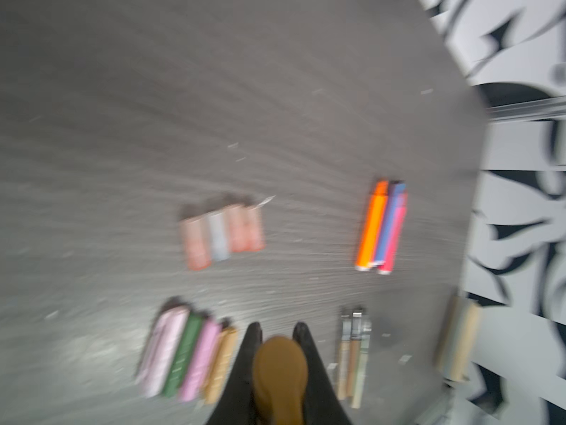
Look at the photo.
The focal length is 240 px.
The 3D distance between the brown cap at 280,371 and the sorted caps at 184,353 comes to 0.16 m.
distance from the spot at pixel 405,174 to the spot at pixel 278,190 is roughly 0.26 m
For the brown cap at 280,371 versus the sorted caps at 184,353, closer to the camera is the brown cap.
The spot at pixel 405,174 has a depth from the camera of 0.39 m.
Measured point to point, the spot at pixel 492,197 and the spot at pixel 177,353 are 0.84 m apart.
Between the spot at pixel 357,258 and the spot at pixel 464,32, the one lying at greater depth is the spot at pixel 464,32.
